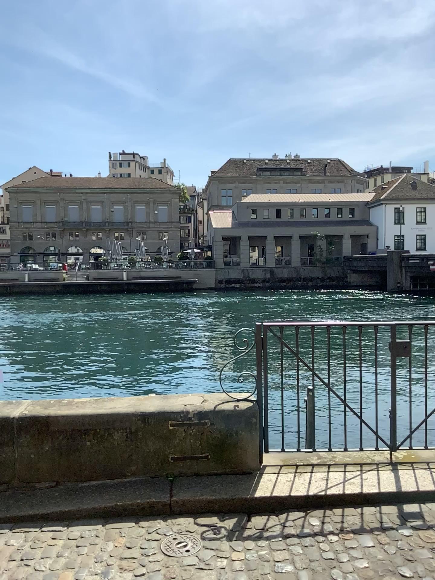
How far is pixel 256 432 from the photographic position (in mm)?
3471

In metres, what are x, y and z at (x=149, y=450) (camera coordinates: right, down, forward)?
(-0.49, 1.15, 3.41)

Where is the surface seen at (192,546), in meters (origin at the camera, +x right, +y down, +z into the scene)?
(-0.14, 1.41, 2.63)

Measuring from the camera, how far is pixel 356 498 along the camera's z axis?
10.0 ft

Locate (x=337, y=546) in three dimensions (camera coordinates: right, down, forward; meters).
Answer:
(0.64, 1.39, 2.60)

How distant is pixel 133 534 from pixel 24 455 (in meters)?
1.06

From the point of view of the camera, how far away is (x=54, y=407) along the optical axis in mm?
3402

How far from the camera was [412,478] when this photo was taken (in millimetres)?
3219

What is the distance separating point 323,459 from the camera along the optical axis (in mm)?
3596

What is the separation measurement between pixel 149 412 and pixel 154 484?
480mm

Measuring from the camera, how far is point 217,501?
3074mm

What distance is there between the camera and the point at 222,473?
134 inches

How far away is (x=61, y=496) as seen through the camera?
3.20 metres

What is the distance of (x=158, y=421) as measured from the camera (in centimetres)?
342
